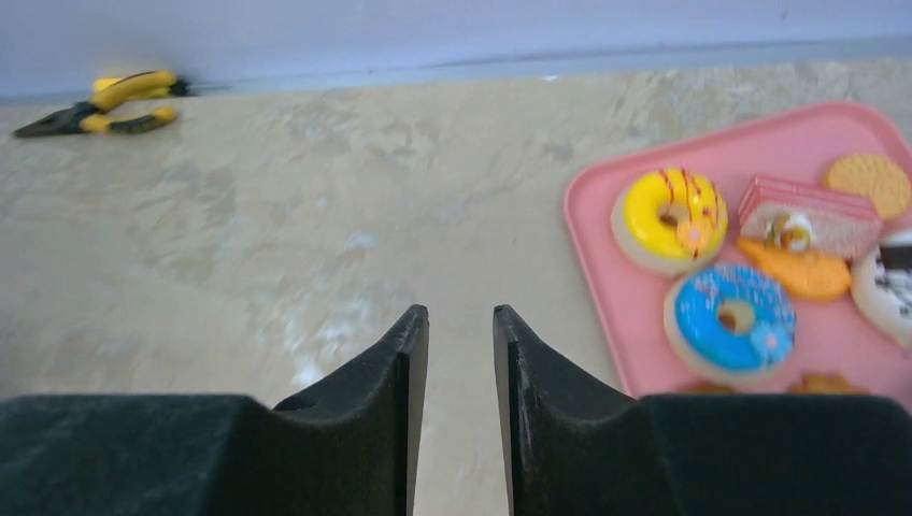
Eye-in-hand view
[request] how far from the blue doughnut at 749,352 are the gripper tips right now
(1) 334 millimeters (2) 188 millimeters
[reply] 2
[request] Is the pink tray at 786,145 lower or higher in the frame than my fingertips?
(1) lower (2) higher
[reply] 2
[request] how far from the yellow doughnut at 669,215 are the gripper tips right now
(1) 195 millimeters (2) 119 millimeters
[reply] 1
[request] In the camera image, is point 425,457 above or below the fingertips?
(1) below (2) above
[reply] 1
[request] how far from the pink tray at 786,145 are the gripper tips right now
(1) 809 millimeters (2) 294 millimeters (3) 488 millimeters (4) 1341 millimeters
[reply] 2
